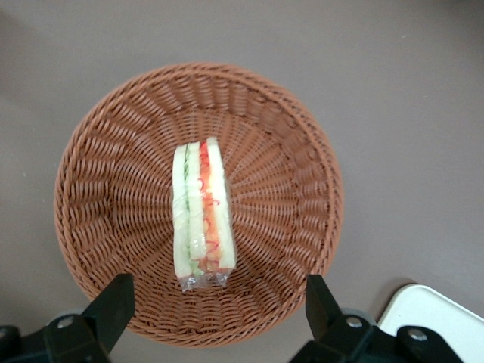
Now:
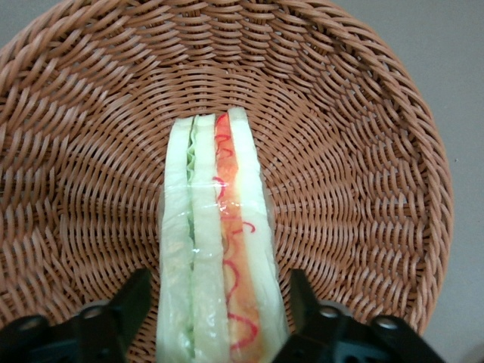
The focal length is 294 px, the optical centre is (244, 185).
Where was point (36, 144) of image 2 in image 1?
[98, 167]
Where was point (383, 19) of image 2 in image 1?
[306, 70]
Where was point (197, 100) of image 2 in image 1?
[189, 133]
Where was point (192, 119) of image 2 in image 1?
[186, 145]
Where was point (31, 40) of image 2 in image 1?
[98, 113]
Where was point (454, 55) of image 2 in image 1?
[356, 88]
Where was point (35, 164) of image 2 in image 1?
[98, 179]
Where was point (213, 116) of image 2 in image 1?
[198, 143]
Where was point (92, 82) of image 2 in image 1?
[127, 128]
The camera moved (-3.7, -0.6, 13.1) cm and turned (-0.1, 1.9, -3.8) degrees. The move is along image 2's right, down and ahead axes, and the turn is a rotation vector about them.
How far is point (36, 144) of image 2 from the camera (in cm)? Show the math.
In image 1: (98, 167)
Lens distortion: small
Without the rotation = (98, 167) rotated by (0.1, -1.9, 3.8) degrees = (87, 156)
Parallax in x = 87 - 36 = 51 px
Pixels from centre = 87 - 244 = -157 px
Depth = (focal length * move right - pixels from centre * move ahead) / parallax = (294 * (-3.7) - (-157) * 13.1) / 51 = (-1087.8 - (-2056.7)) / 51 = 968.9 / 51 = 19.0 cm
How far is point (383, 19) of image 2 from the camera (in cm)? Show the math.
In image 1: (306, 70)
Lens distortion: small
Without the rotation = (306, 70) rotated by (0.1, -1.9, 3.8) degrees = (303, 74)
Parallax in x = 303 - 383 = -80 px
Pixels from centre = 303 - 244 = 59 px
Depth = (focal length * move right - pixels from centre * move ahead) / parallax = (294 * (-3.7) - 59 * 13.1) / (-80) = (-1087.8 - 772.9) / (-80) = -1860.7 / (-80) = 23.3 cm
